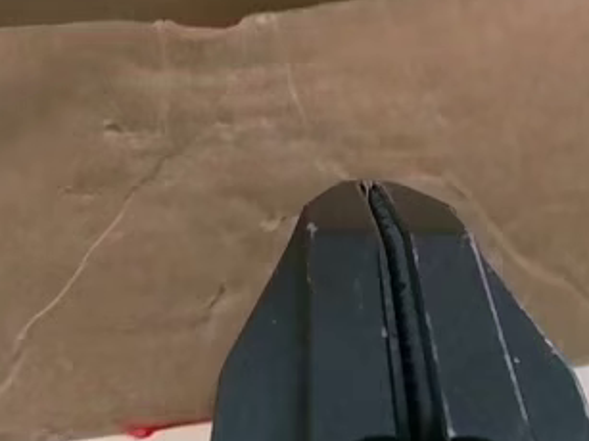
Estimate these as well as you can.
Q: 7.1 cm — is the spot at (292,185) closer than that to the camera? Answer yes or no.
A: No.
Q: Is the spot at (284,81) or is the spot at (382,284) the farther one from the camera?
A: The spot at (284,81).
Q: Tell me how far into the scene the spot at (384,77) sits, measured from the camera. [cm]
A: 10.7 cm.
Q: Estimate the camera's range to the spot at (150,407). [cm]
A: 10.1 cm.
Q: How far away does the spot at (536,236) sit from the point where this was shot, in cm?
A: 10.9 cm.
